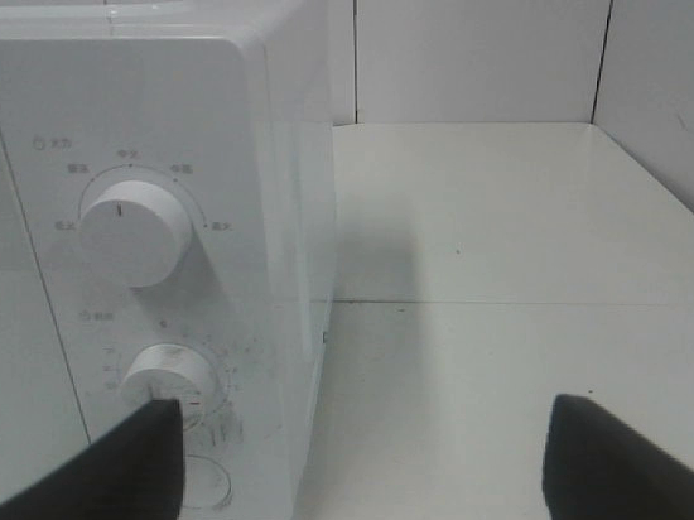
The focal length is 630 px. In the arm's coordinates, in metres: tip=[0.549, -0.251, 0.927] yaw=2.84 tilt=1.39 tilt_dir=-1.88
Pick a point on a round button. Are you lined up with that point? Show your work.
Round button: at (135, 230)
Where the gripper would land if lowered vertically: below the picture
Gap right in the picture ~ -0.080 m
Gap up in the picture ~ 0.121 m
Picture right, in the arm's axes = (cos(yaw), sin(yaw)) = (cos(2.84), sin(2.84)) = (-0.955, 0.297)
Picture up, in the arm's axes = (-sin(yaw), cos(yaw)) = (-0.297, -0.955)
Move = gap right * picture right + gap up * picture up = -0.080 * (-0.955, 0.297) + 0.121 * (-0.297, -0.955) = (0.040, -0.139) m
New position = tip + move = (0.549, -0.251) + (0.040, -0.139) = (0.589, -0.390) m
Length of the move = sqrt(0.040**2 + (-0.139)**2) = 0.145 m
Lined up (within 0.02 m)? 0.145 >= 0.02, so no
